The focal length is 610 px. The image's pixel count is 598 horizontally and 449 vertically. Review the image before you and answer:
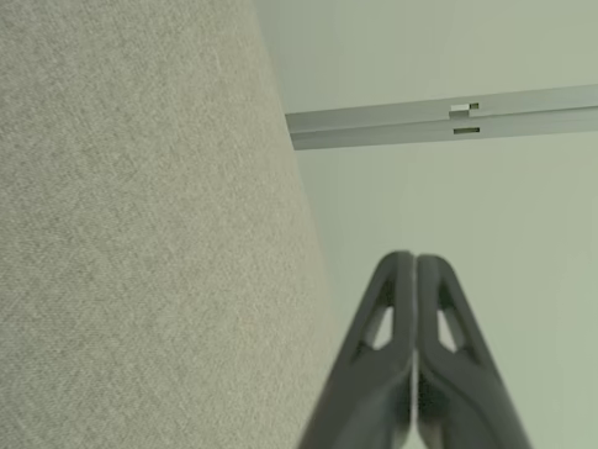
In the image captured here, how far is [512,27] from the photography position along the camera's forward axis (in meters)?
0.65

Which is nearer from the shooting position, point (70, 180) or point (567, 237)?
point (70, 180)

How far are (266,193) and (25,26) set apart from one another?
0.595 feet

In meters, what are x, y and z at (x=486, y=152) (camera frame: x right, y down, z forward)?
(0.242, -0.095, 0.759)

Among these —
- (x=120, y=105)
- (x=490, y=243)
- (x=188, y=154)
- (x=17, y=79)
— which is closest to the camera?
(x=17, y=79)

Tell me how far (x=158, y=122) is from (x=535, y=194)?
0.65 meters

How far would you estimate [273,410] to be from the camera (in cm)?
34.5

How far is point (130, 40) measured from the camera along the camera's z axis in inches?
9.25

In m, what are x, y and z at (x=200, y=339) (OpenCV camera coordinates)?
(-0.042, 0.050, 0.271)

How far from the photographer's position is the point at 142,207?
0.24 metres

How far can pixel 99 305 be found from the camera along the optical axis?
0.696 ft

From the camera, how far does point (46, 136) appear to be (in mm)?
192

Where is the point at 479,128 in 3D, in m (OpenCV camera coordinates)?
(0.226, -0.122, 0.739)

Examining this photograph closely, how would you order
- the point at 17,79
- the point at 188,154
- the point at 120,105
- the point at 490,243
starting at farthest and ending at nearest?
the point at 490,243
the point at 188,154
the point at 120,105
the point at 17,79

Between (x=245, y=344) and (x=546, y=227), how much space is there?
625 mm

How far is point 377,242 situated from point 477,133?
22.7cm

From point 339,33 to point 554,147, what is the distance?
0.30 meters

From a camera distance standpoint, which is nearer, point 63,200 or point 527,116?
point 63,200

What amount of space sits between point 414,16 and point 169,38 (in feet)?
1.56

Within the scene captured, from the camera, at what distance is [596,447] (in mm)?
1055

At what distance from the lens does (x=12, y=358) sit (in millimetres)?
178

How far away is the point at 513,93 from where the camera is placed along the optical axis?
696 millimetres

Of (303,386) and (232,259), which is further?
(303,386)
